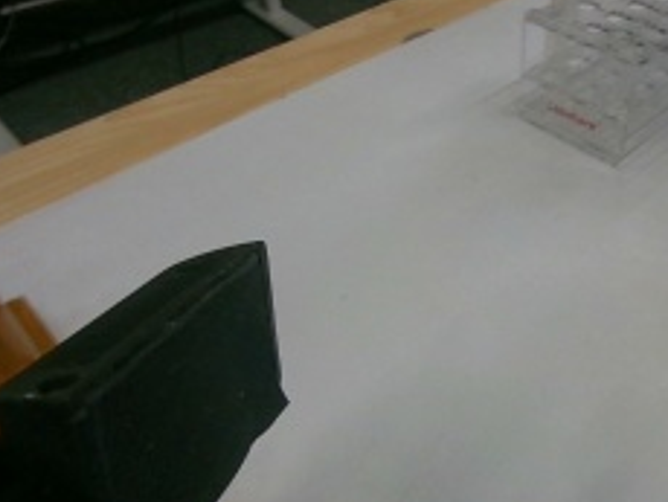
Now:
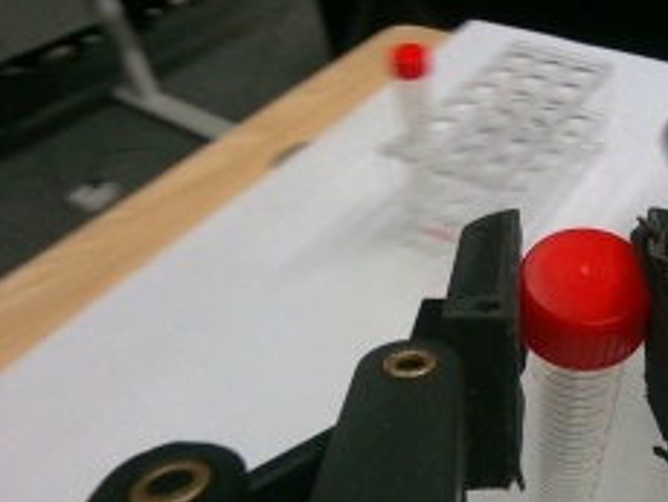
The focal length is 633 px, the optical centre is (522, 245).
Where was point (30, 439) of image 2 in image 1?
[169, 214]
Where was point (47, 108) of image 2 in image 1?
[181, 8]
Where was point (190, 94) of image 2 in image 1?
[310, 15]
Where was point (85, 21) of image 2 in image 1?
out of view
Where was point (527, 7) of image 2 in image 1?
out of view
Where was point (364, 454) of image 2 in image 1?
on the gripper
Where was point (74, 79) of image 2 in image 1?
out of view
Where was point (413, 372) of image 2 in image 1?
on the gripper
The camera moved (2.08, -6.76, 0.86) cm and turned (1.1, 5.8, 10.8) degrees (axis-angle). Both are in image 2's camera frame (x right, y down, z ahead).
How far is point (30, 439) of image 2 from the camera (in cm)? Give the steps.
Same point in image 1: (169, 214)
Lens distortion: too large to triangulate
Estimated depth: about 30.9 cm
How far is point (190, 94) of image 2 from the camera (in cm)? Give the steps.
Same point in image 1: (310, 15)
Lens distortion: small
With the camera's turn undone = (310, 15) rotated by (-1.1, -5.8, -10.8) degrees = (197, 70)
Disparity in y = 70 - 94 = -24 px
Pixels from centre = 70 - 245 = -175 px
Depth = (focal length * move down - pixels from centre * move ahead) / disparity = (633 * (-6.76) - (-175) * 0.86) / (-24) = (-4279.08 - (-150.5)) / (-24) = -4128.58 / (-24) = 172.0 cm
